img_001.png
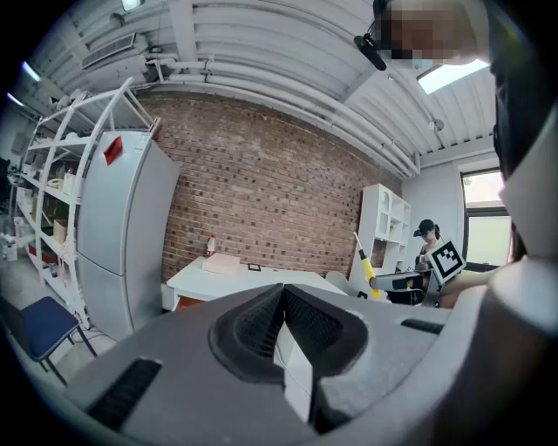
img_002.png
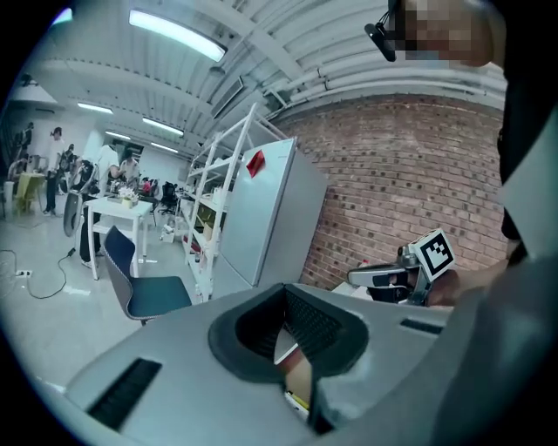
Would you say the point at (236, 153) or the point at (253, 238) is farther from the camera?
The point at (236, 153).
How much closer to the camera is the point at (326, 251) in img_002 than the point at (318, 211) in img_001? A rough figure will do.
41 cm.
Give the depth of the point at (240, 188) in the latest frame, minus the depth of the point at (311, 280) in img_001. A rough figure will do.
-24 cm.
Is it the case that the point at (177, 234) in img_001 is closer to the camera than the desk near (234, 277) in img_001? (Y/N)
N.
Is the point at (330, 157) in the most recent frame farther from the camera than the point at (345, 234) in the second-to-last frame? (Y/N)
N.
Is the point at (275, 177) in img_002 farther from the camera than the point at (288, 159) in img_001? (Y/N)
N.
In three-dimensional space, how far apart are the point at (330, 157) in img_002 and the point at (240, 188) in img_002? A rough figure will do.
86 cm.
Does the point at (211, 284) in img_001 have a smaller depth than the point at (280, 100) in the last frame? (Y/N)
Y.
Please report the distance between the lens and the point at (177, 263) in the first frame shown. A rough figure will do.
101 cm.
